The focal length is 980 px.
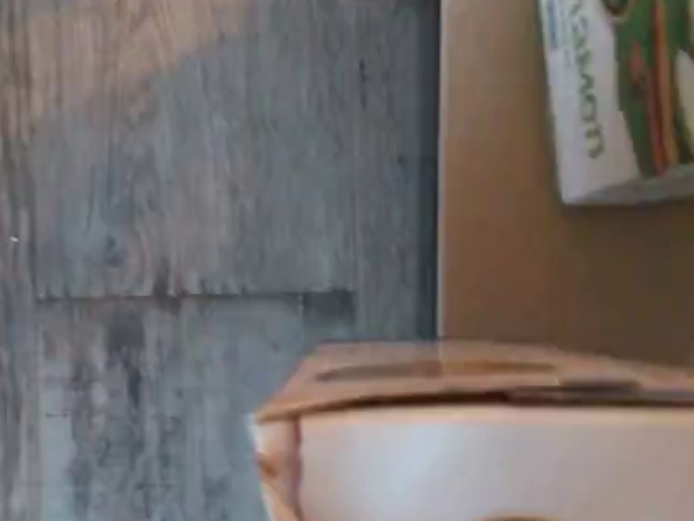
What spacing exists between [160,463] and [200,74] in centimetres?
16.0

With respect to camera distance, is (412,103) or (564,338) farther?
(412,103)

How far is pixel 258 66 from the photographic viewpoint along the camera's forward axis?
1.328 ft

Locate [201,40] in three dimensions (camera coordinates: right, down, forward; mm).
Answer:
(-59, -90, 405)

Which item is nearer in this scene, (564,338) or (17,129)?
(564,338)

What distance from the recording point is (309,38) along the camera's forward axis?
0.406 metres

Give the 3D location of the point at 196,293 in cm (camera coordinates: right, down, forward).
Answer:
(-6.2, 1.3, 40.0)

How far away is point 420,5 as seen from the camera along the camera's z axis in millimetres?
407

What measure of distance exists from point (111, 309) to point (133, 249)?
1.04 inches

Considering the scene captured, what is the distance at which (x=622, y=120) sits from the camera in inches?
9.98

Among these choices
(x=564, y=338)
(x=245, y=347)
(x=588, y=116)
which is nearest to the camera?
(x=588, y=116)

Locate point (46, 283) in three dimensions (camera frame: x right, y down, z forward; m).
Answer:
(-0.123, 0.009, 0.399)

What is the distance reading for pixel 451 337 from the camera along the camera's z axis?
0.325 m

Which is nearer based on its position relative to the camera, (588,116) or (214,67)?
(588,116)

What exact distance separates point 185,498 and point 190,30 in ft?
0.628

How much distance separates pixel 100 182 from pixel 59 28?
0.065 m

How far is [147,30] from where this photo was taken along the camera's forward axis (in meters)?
0.405

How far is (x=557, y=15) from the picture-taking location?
297 mm

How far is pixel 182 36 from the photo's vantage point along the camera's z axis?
405 mm

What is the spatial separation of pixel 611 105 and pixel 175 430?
22.3 cm

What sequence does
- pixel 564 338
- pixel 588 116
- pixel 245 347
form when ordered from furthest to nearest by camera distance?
pixel 245 347 → pixel 564 338 → pixel 588 116

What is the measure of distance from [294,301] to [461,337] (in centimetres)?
9.6

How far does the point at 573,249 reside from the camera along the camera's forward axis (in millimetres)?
326
